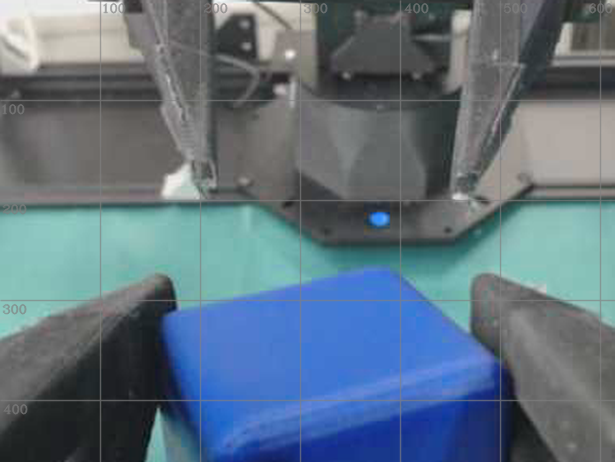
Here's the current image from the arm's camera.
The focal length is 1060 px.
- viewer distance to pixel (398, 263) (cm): 66.1
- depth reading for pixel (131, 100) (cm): 81.1
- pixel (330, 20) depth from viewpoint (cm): 64.3
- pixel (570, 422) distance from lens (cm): 10.1
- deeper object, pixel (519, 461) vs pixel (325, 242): pixel (325, 242)
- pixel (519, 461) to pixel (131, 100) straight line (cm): 71.3
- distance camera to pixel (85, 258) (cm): 67.7
